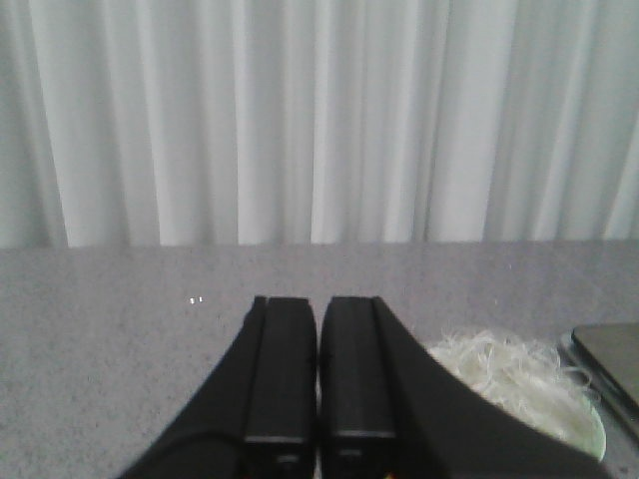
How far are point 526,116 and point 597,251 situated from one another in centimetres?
26.0

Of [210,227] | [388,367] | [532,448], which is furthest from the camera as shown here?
[210,227]

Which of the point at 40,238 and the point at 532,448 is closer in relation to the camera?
the point at 532,448

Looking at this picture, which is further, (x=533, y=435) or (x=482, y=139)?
(x=482, y=139)

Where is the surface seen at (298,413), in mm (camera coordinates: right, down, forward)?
(-3, 31, 77)

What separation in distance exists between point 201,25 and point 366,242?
441mm

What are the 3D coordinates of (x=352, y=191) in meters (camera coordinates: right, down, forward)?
(0.057, -0.046, 0.857)

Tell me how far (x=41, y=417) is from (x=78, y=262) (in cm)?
34.5

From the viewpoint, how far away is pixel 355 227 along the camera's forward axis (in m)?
0.900

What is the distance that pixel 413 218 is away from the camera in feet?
2.858

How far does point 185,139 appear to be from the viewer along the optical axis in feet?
2.614

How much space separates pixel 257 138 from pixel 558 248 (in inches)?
21.49

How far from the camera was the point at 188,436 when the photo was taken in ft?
0.225

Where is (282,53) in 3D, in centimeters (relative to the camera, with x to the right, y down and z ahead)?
(-5.9, -25.2, 75.6)

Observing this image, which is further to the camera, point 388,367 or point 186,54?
point 186,54

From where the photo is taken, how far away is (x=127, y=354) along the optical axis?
574 millimetres

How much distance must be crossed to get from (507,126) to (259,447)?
83.4cm

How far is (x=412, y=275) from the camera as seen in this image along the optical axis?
0.752 m

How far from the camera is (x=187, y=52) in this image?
2.459 ft

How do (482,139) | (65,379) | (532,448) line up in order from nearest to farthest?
(532,448), (65,379), (482,139)

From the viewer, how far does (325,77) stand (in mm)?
748

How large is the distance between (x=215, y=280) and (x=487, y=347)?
417 mm

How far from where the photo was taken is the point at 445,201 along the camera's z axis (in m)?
0.863
